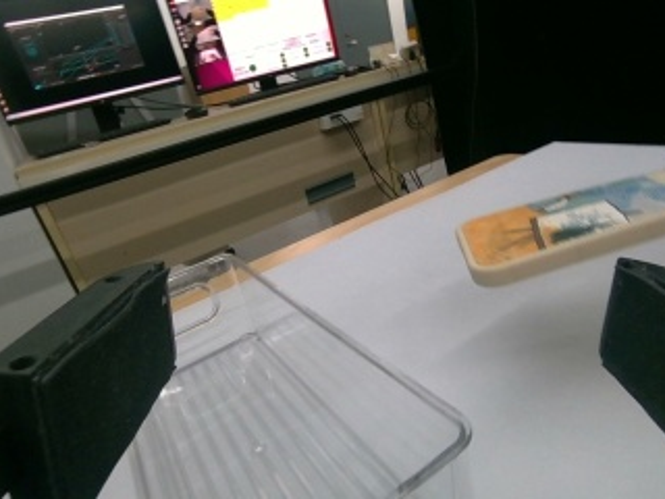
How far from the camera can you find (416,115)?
1816mm

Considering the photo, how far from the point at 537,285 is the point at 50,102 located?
1.720m

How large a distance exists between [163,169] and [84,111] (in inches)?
27.80

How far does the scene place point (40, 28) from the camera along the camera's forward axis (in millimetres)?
1479

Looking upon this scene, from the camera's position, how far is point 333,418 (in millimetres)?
264

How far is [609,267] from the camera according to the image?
0.344 meters

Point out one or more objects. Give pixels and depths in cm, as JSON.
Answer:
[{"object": "case", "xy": [601, 223], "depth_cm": 22.1}]

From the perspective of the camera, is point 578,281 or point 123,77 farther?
point 123,77

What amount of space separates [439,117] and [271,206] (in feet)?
2.195

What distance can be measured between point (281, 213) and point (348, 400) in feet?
4.703

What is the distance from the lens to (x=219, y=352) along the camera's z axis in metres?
0.348

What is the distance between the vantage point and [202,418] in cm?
29.0

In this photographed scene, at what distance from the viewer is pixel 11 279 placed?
4.079 feet

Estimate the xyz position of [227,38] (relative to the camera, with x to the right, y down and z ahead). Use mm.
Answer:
(-401, -809, 1724)

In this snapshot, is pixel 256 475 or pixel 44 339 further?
pixel 256 475

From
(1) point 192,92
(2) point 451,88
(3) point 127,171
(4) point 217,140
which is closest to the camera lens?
(3) point 127,171

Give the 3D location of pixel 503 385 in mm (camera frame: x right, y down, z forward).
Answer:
(99, 79, 259)

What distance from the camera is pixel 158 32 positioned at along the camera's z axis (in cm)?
164.1
